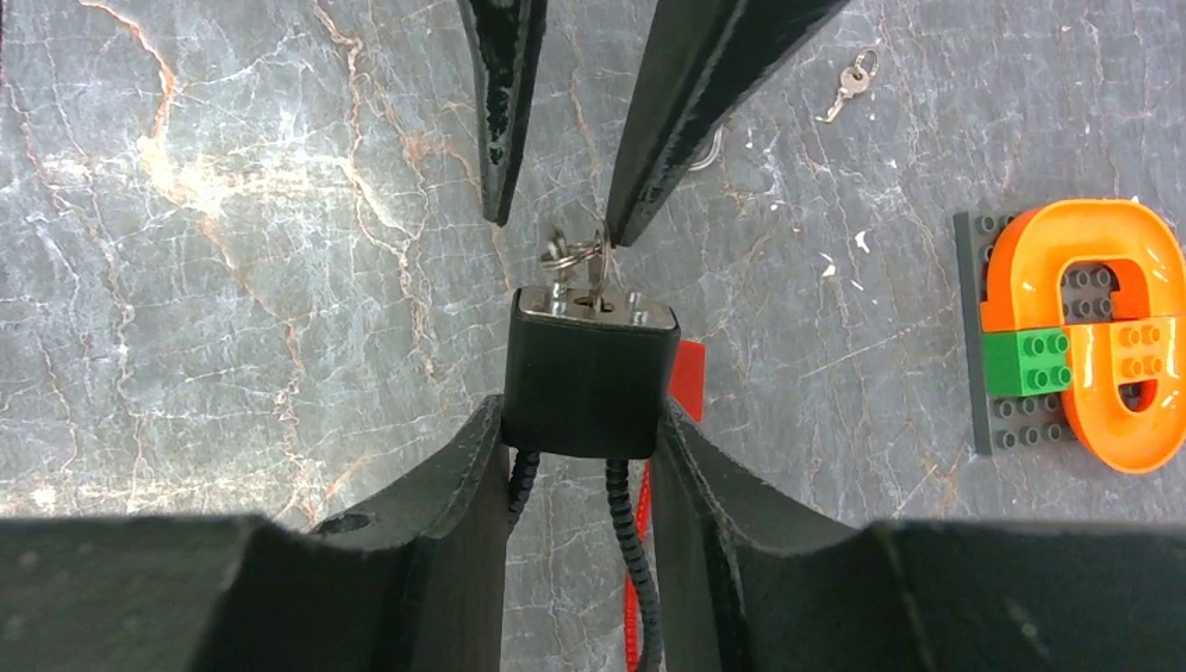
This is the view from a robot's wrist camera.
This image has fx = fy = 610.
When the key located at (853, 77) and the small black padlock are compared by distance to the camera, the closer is the small black padlock.
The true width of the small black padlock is 3.2 cm.
